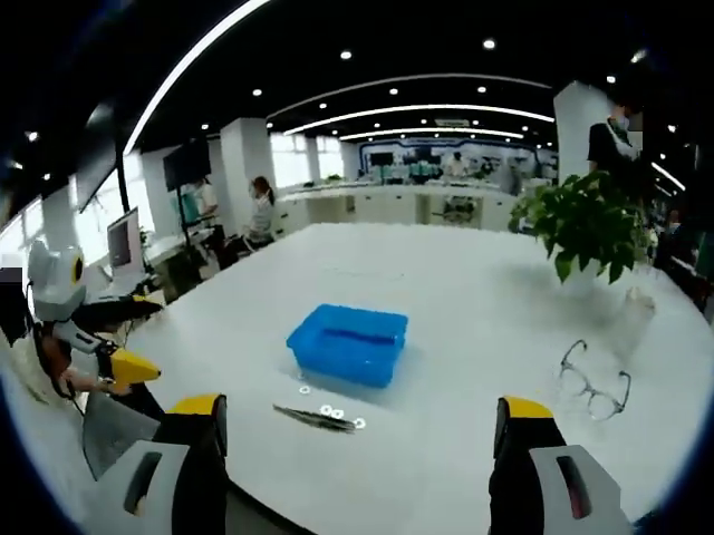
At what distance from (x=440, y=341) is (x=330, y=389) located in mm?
195

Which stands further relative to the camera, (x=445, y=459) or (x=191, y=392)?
(x=191, y=392)

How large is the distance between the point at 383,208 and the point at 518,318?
2480mm

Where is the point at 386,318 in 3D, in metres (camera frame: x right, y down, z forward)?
(0.044, 0.052, 0.381)

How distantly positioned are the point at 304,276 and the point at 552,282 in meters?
0.71

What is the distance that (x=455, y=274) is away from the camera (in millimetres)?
581

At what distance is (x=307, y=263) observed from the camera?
0.67 m

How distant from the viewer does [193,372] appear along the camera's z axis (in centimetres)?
30.8

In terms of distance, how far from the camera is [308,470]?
0.642 feet

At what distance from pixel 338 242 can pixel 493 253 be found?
21.36 inches

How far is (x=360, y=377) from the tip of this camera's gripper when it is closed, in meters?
0.19

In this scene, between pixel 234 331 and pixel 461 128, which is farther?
pixel 461 128

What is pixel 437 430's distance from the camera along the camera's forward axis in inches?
9.23

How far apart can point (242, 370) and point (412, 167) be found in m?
5.17

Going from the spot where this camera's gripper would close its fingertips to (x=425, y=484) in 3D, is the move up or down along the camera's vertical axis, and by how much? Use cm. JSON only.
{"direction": "down", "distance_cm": 14.6}

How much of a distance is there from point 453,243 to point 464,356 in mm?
549

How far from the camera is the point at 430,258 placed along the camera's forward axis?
0.68 m

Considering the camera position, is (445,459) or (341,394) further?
(341,394)

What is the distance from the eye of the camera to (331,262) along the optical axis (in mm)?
668

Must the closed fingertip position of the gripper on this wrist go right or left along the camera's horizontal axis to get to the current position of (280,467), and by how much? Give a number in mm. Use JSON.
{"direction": "left", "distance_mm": 92}

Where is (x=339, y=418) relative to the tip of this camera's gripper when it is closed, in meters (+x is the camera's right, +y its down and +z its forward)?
(-0.028, 0.101, 0.133)

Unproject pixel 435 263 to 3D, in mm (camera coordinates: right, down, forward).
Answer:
(215, -64, 642)

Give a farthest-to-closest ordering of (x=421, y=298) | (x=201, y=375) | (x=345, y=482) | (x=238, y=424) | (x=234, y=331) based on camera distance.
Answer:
(x=421, y=298) → (x=234, y=331) → (x=201, y=375) → (x=238, y=424) → (x=345, y=482)

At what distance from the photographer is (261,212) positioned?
2.06 meters

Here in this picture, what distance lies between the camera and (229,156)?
10.174 feet

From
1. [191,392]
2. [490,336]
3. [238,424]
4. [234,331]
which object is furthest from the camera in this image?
[234,331]

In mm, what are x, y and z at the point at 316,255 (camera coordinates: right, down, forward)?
(-133, -94, 719)
